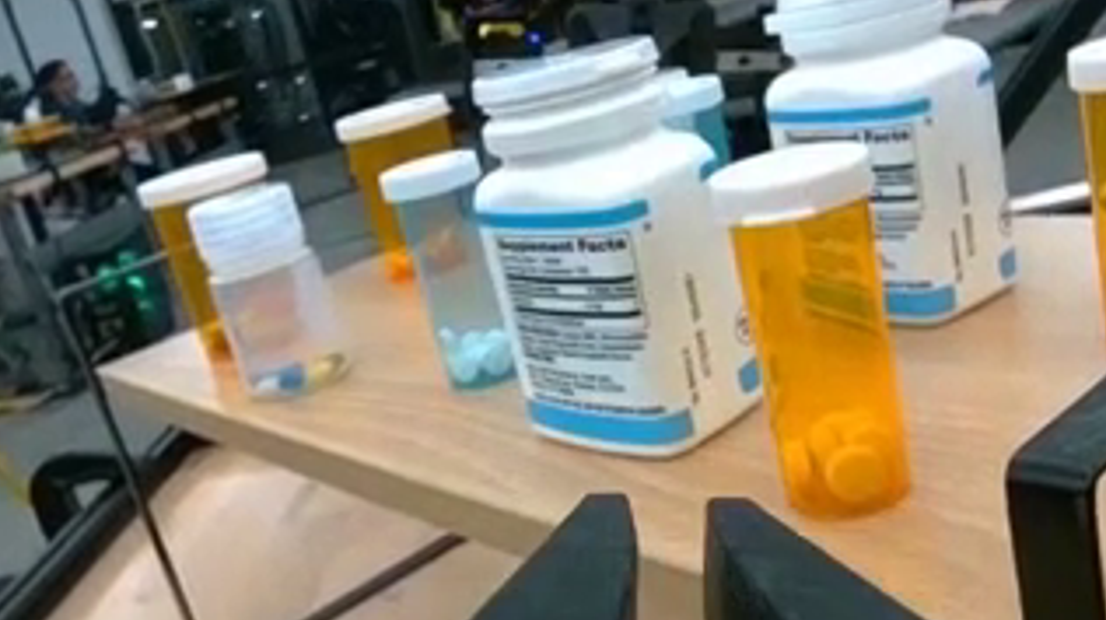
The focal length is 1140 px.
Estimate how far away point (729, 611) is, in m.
0.093
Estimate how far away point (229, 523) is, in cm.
65.7
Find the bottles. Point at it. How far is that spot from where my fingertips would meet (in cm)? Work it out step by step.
Where the fingertips would meet: at (660, 563), depth ~ 11.0 cm
Bottles: at (617, 288), depth ~ 23.2 cm
Ahead = object depth - fingertip depth = 23.2 - 11.0 = 12.2 cm
Right of the fingertips ~ 0.3 cm
Down from the fingertips ~ -3.4 cm
Straight-line distance = sqrt(ahead**2 + right**2 + down**2) = sqrt(12.2**2 + 0.3**2 + (-3.4)**2) = 12.7 cm
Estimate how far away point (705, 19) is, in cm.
55.2
